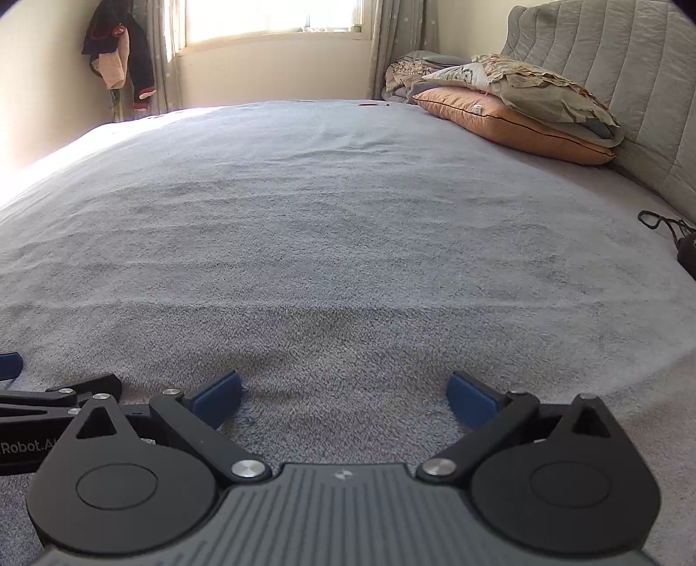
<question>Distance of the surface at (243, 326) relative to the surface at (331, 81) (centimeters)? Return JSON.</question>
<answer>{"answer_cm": 245.1}</answer>
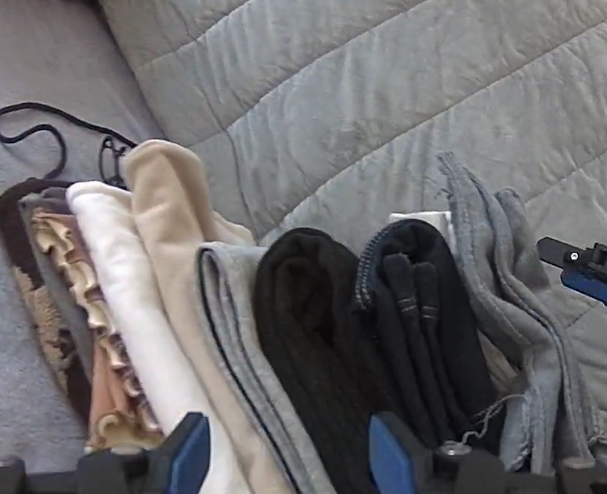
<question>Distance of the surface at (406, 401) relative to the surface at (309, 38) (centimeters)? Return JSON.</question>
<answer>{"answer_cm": 49.9}</answer>
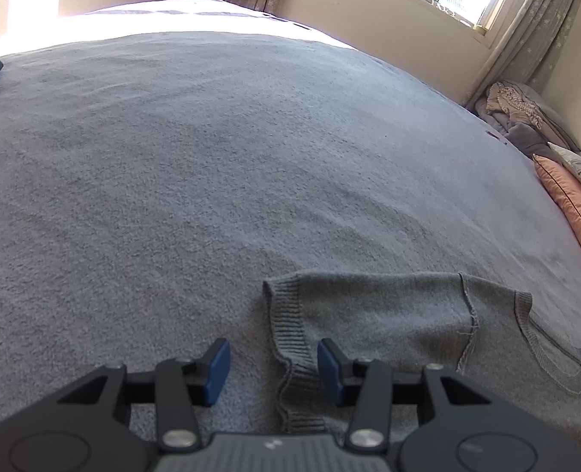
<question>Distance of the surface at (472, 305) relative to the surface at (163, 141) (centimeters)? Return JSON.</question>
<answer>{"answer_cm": 31.6}</answer>
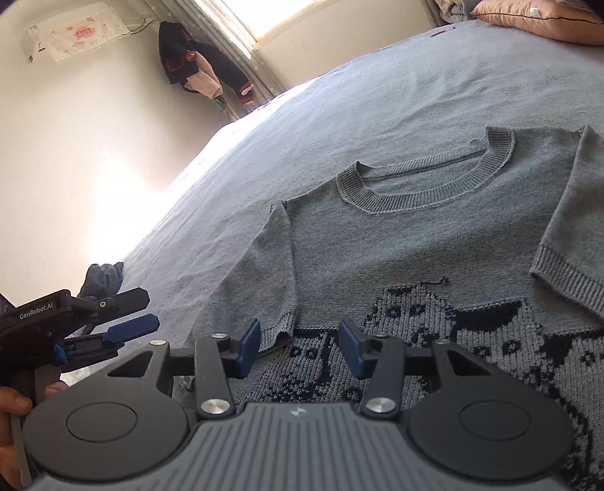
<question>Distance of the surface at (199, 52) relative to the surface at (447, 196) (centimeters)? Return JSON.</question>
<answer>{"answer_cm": 260.4}</answer>
